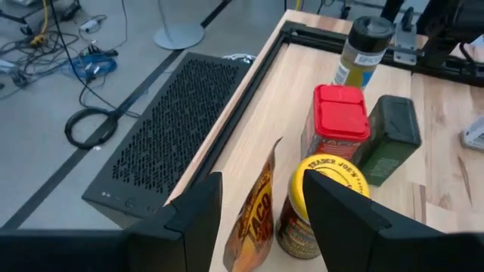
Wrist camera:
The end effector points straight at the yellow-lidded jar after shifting 29 mm right and 79 mm down.
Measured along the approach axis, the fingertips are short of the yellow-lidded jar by 55 mm.
